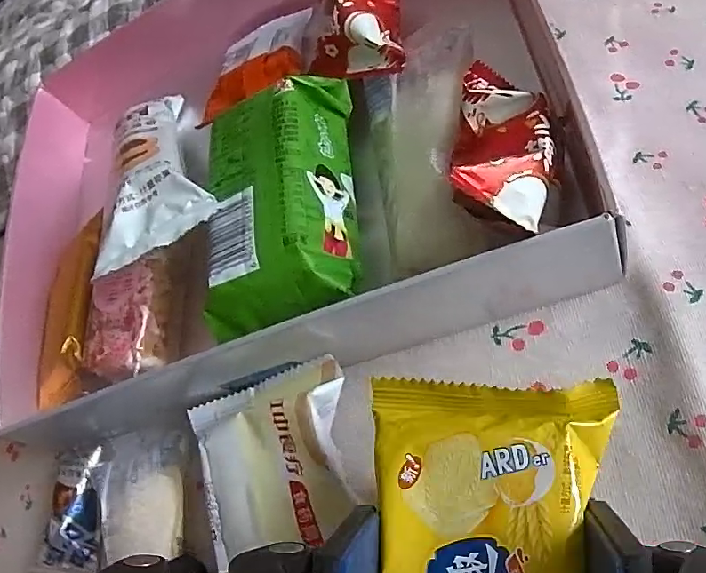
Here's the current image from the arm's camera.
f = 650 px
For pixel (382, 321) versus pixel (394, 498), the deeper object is pixel (382, 321).
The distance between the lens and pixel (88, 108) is 35.6 cm.
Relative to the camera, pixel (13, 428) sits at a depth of 24.4 cm.
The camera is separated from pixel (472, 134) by 20.9 cm.
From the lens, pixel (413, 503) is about 13.2 cm away.
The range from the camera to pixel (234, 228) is 22.1 cm.
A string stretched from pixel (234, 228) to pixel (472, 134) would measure 8.4 cm.
